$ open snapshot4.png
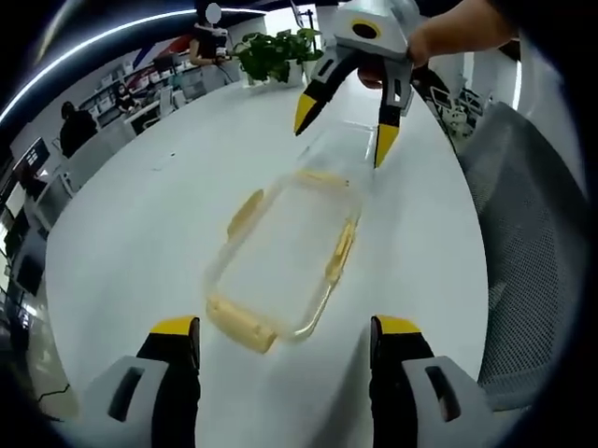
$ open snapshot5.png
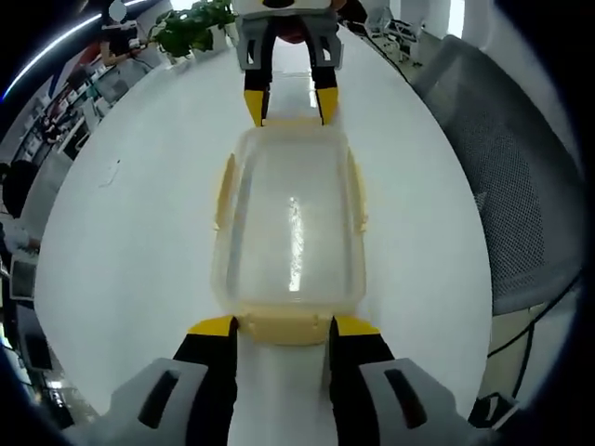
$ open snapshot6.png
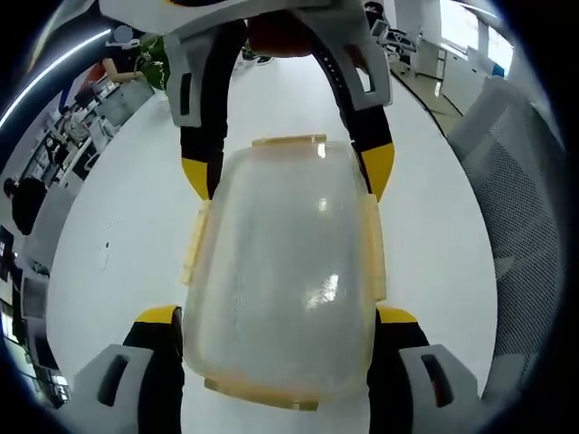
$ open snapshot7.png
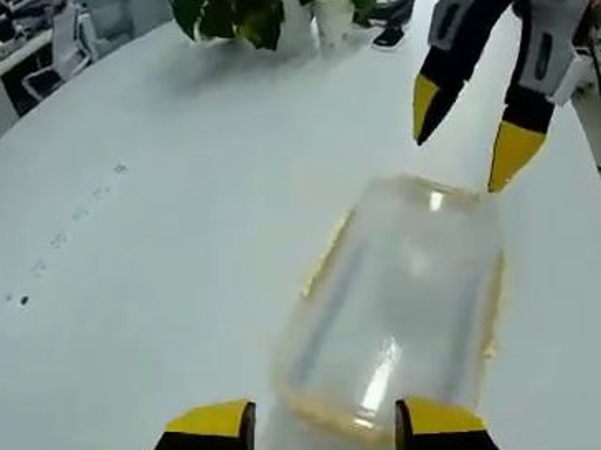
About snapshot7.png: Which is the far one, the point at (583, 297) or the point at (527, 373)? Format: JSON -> {"answer": "point at (583, 297)"}
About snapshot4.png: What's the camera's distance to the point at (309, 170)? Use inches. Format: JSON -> {"answer_in": 10.6}
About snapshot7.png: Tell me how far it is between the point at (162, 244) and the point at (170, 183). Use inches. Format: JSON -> {"answer_in": 3.6}
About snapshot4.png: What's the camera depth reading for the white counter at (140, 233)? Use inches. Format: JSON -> {"answer_in": 9.2}
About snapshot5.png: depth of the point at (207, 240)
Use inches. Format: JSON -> {"answer_in": 7.1}
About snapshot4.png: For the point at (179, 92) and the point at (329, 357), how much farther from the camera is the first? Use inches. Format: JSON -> {"answer_in": 72.5}
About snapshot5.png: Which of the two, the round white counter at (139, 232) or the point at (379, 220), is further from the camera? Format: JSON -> {"answer": "round white counter at (139, 232)"}
